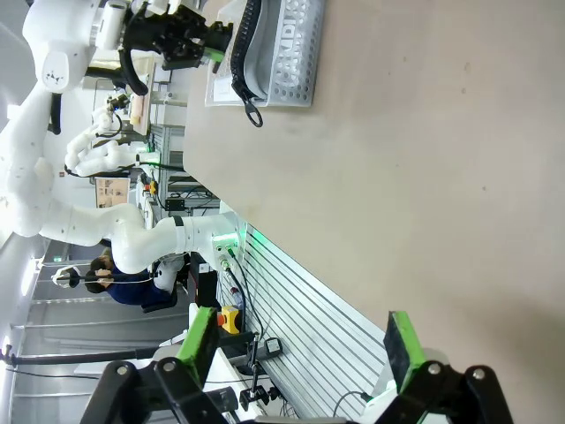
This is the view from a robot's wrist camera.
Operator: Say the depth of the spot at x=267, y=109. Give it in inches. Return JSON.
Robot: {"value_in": 20.6}
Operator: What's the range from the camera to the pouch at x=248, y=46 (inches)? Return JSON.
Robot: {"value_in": 14.6}
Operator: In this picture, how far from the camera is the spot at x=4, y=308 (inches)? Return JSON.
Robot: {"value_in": 71.2}
